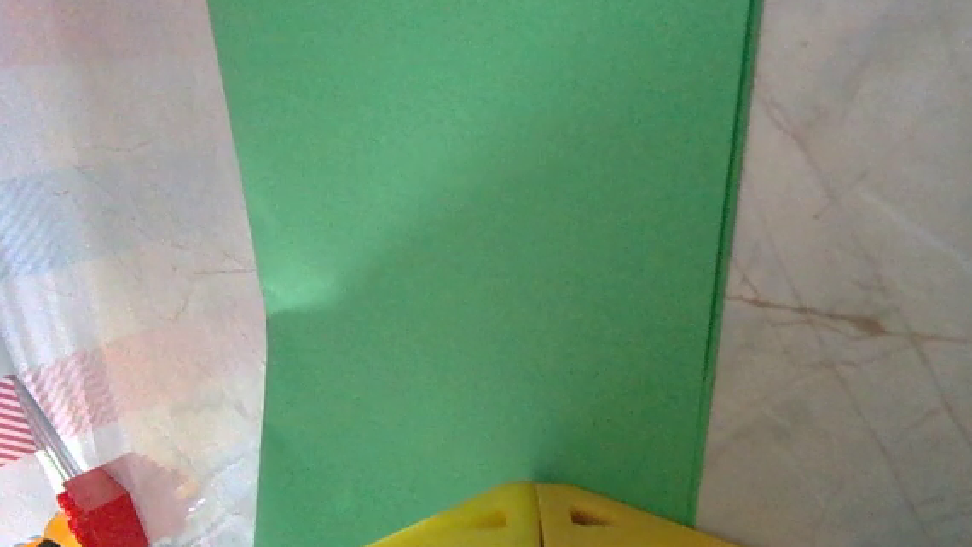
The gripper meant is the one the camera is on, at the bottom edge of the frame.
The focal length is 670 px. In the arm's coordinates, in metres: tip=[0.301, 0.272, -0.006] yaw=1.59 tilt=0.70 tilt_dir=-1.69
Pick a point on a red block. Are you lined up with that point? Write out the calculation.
Red block: pixel (99, 512)
Spot straight below the gripper: (548, 520)
Offset right in the image ≈ -0.276 m
Offset up in the image ≈ -0.150 m
Image right, in the arm's axes = (cos(yaw), sin(yaw)) = (cos(1.59), sin(1.59)) = (-0.019, 1.000)
Image up, in the arm's axes = (-sin(yaw), cos(yaw)) = (-1.000, -0.019)
Move = offset right · image right + offset up · image up = -0.276 · (-0.019, 1.000) + (-0.150) · (-1.000, -0.019) = (0.155, -0.273) m
Target = tip + move = (0.301, 0.272) + (0.155, -0.273) = (0.456, -0.001) m
Length of the move = √(0.155² + (-0.273)²) = 0.314 m
Lined up (within 0.02 m)? 0.314 ≥ 0.02, so no
